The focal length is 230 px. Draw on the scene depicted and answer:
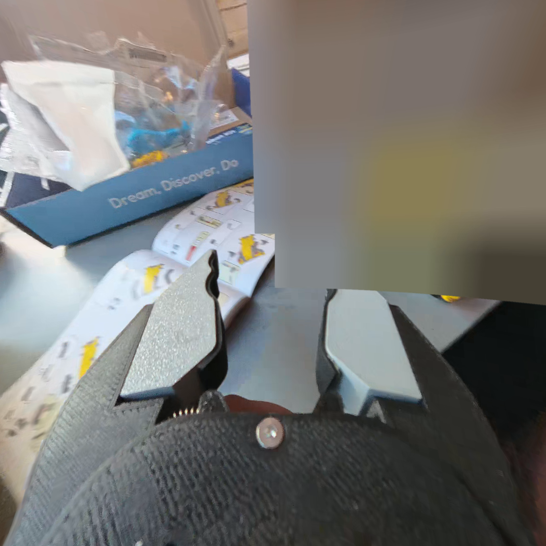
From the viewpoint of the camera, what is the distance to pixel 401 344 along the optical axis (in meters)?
0.074

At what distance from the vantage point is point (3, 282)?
0.246 m

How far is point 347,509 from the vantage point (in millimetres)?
40

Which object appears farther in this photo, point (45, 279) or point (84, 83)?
point (45, 279)

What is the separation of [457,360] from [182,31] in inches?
24.12

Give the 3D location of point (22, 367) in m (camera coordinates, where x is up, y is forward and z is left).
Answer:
(-0.079, 0.192, 0.210)

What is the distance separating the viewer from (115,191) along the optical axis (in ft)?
0.798

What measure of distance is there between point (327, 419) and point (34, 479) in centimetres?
6.2

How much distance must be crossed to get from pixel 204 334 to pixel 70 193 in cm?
25.2

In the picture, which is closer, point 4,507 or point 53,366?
point 4,507

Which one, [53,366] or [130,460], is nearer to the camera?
[130,460]

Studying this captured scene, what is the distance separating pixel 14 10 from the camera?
1.015ft

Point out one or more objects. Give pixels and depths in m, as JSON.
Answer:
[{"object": "blue kit box", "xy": [133, 201], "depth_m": 0.259}, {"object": "open instruction booklet", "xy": [206, 236], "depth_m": 0.239}, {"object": "white paper sheet", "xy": [74, 112], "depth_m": 0.169}]

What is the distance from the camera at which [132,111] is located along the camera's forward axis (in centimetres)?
20.2

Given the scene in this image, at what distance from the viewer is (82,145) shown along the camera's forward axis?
0.182m

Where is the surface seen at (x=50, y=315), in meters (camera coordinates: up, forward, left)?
(-0.041, 0.218, 0.212)

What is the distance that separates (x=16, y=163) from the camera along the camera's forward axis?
23.9 centimetres

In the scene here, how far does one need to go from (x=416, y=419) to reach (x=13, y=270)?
382 millimetres
